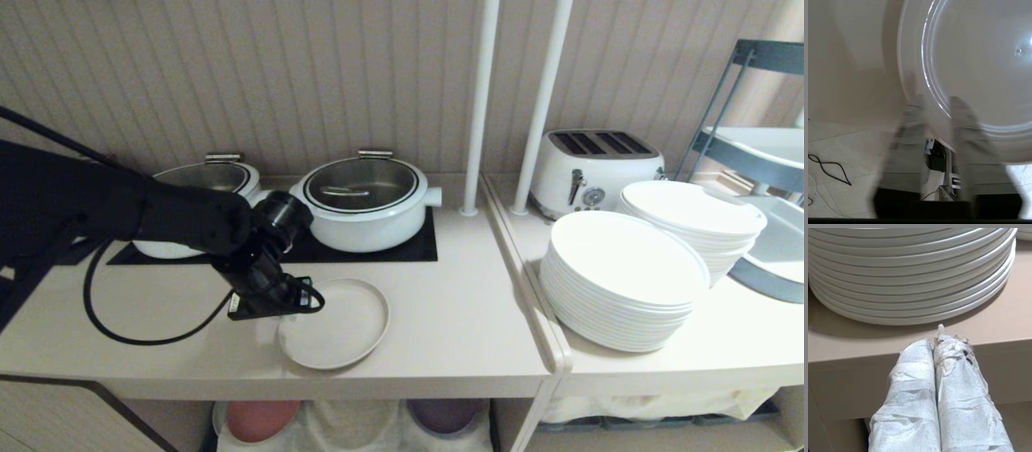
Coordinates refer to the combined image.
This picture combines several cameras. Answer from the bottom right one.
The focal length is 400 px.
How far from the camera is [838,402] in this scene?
43.4cm

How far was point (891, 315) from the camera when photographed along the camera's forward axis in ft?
1.297

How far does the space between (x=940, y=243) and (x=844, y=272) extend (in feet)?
0.304

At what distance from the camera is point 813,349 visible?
39.8 cm

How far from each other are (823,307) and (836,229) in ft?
0.400

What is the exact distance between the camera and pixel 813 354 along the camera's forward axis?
1.284 ft

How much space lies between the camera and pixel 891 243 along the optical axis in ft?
1.130

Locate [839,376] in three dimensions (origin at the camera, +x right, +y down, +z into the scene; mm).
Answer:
(-82, 37, 402)

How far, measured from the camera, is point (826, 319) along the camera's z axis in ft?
1.416

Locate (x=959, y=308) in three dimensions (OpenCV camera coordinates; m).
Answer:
(0.038, -0.030, 0.406)

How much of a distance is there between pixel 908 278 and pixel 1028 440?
403 millimetres

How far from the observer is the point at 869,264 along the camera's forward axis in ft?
1.181

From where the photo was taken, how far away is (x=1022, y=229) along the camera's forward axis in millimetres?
505

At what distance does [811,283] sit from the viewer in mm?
441

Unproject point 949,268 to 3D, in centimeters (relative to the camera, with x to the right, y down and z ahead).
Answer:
(2.6, -6.4, 37.1)
